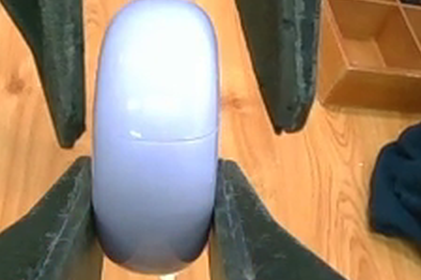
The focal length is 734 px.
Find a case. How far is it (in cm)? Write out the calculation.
Position in the image: (154, 124)
Edge pixels: (93, 134), (218, 134)
Apparent span = 218 - 93 = 125 px
True span ≈ 1.9 cm
Distance from the camera = focal length × true span / apparent span = 734 × 1.9 / 125 = 11.2 cm
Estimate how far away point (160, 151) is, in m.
0.110
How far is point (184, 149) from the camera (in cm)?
11.0
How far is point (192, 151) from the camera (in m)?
0.111
